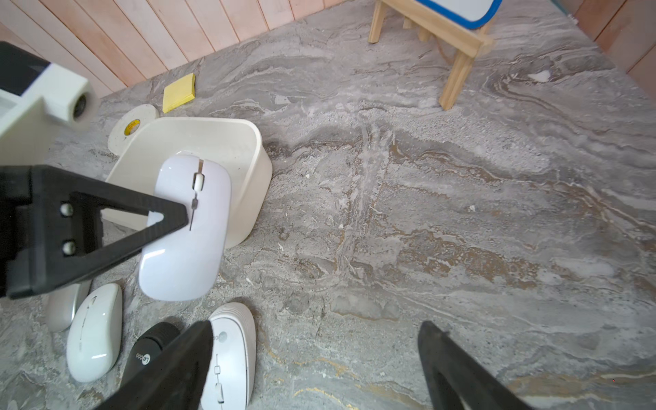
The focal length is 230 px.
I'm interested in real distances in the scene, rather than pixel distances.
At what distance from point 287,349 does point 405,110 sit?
1.053 feet

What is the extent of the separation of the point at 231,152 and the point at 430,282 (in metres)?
0.326

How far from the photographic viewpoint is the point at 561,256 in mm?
212

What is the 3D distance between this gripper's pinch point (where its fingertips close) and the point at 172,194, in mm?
154

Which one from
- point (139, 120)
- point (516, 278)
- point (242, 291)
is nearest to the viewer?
point (516, 278)

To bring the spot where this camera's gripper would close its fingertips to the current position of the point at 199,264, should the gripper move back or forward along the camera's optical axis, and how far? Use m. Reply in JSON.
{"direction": "forward", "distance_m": 0.085}

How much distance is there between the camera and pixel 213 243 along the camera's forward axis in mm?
187

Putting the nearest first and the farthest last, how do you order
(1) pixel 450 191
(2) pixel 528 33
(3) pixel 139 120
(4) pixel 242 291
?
(1) pixel 450 191
(4) pixel 242 291
(2) pixel 528 33
(3) pixel 139 120

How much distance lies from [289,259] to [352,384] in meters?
0.134

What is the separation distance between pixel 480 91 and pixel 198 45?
585mm

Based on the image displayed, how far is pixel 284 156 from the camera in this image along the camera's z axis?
35.4 cm

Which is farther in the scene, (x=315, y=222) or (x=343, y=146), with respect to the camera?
(x=343, y=146)

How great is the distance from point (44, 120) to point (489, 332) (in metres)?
0.377

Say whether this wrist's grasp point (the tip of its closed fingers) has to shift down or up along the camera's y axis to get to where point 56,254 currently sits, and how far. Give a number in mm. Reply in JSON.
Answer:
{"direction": "up", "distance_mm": 23}

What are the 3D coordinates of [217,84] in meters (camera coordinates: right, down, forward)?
(-0.206, -0.231, 0.488)

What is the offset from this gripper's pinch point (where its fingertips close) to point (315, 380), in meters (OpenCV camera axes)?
(0.001, 0.114, 0.131)

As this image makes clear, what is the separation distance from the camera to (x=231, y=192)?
206 millimetres

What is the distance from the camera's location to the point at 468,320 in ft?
0.696

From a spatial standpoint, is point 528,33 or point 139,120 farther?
point 139,120

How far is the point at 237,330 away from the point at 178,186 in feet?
0.492

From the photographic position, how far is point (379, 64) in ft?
1.230

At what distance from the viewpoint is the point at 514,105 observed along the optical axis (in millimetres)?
284

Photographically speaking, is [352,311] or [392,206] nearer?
[352,311]

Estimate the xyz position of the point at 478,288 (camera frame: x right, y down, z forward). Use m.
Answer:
(0.158, 0.078, 0.220)

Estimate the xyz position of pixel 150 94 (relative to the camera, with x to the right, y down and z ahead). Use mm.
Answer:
(-396, -241, 555)

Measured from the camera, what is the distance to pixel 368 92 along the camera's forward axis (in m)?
0.358

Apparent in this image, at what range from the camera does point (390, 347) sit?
0.724 feet
